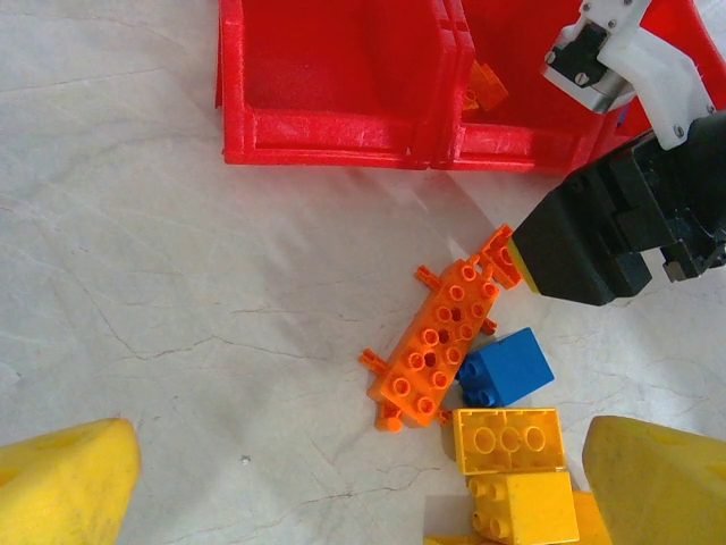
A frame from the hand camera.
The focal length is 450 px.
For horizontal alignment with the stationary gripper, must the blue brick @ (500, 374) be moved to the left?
yes
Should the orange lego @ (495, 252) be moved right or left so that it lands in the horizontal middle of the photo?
left
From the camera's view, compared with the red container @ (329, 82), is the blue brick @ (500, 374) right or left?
right
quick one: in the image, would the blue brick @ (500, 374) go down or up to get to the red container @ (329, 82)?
up
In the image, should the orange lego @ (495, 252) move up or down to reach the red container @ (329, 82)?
up
